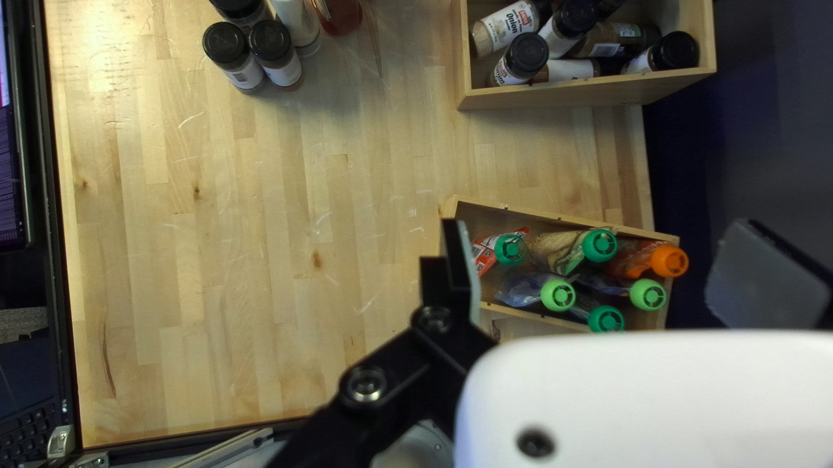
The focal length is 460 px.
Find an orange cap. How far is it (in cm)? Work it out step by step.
Position in the image: (669, 259)
Edges: (650, 261), (688, 261)
Size in the image = 688 - 650 = 38 px
Actual size: about 3.6 cm
Depth = focal length * actual size / size in the image = 460 * 3.6 / 38 = 43.6 cm
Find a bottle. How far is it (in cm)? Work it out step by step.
Position in the image: (224, 44)
Edges: (218, 67), (249, 50)
Size in the image = sqrt((249 - 218)^2 + (67 - 50)^2) = 35 px
Actual size: about 3.7 cm
Depth = focal length * actual size / size in the image = 460 * 3.7 / 35 = 48.6 cm
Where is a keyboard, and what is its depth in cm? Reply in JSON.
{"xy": [27, 426], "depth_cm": 55.7}
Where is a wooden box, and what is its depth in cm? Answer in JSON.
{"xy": [553, 95], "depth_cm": 56.3}
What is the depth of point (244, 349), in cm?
58.0
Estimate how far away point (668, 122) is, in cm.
76.7
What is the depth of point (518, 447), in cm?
7.1
